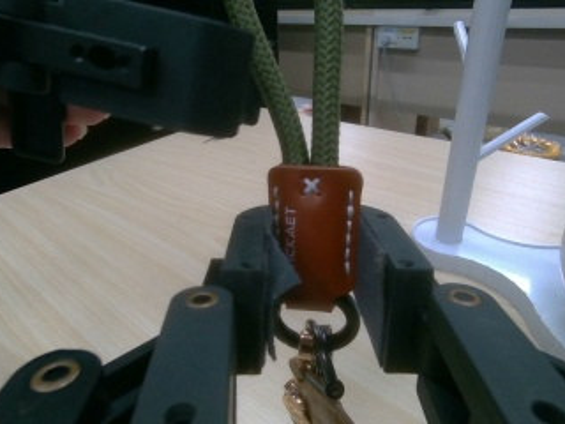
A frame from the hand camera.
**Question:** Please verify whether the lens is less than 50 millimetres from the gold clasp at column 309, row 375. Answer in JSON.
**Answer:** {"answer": false}

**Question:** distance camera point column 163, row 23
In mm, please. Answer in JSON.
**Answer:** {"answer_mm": 75}

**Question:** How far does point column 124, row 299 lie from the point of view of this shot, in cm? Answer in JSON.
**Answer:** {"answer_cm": 28.2}

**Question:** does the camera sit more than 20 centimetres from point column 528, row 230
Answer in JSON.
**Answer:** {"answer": true}

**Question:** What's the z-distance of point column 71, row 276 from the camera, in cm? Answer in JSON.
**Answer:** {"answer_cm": 30.8}

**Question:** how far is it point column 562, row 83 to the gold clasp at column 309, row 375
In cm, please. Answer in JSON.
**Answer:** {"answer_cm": 170.4}

